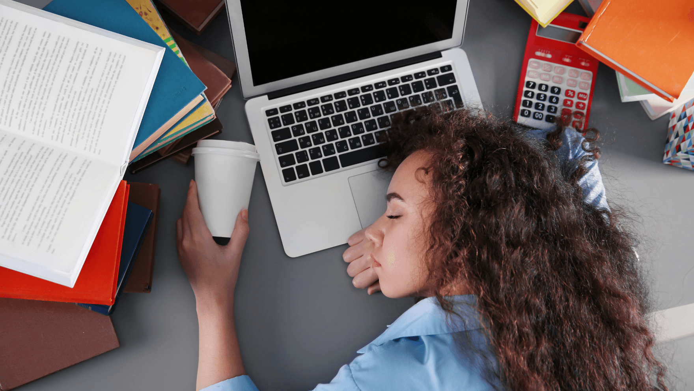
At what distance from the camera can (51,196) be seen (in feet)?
1.76

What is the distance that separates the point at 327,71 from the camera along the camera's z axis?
76 centimetres

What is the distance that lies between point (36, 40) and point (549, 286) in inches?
31.3

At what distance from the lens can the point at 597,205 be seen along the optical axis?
748mm

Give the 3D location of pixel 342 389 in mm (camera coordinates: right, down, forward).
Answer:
(-6, 292, 637)

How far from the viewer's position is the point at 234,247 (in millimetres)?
701

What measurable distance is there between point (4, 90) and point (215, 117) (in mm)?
278

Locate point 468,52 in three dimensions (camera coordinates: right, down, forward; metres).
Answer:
(0.24, -0.29, 0.85)

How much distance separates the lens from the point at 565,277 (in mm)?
611

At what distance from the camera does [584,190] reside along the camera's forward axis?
75cm

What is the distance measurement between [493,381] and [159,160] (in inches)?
25.1

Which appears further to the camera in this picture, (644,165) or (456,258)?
(644,165)

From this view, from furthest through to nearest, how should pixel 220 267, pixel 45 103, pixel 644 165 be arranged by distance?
1. pixel 644 165
2. pixel 220 267
3. pixel 45 103

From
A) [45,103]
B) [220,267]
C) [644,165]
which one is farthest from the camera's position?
[644,165]

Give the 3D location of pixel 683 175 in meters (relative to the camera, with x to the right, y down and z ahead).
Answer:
(0.66, -0.04, 0.82)

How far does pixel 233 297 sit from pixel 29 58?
45cm

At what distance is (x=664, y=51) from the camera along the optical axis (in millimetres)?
753

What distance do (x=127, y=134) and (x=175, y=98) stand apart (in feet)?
0.28

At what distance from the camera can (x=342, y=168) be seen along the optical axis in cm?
75

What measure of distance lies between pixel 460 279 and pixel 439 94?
0.36 m

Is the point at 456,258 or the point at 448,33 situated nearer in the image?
the point at 456,258

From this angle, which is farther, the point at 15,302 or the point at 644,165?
the point at 644,165

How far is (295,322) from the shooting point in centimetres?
72
